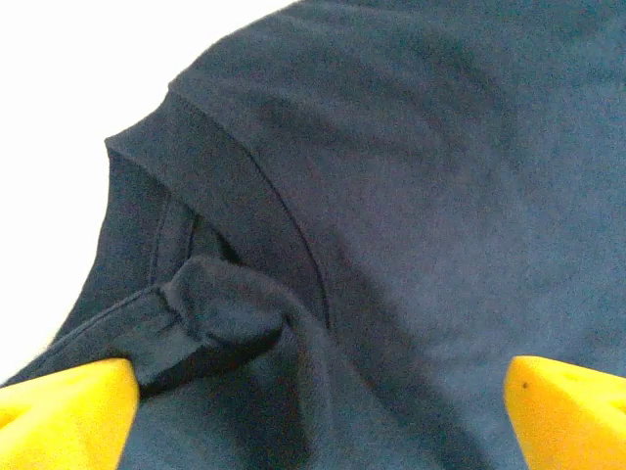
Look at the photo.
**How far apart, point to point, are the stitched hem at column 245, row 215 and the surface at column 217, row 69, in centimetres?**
4.6 cm

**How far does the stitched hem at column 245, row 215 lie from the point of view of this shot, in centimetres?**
12.2 cm

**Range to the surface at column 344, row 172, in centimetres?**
13.0 cm

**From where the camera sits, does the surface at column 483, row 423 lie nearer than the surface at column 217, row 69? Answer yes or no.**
No

